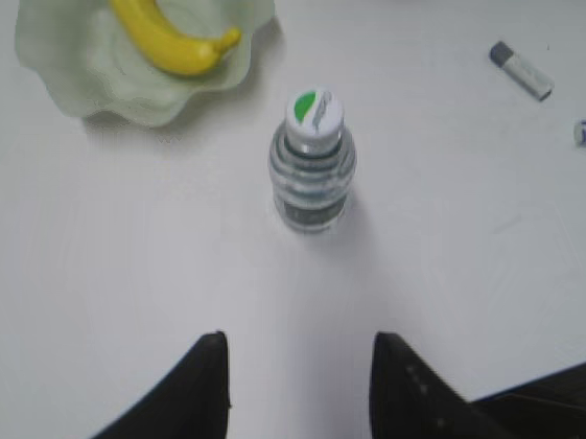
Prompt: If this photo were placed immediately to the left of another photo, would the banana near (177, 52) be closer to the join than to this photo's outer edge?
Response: No.

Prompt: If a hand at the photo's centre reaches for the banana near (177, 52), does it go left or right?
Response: Left.

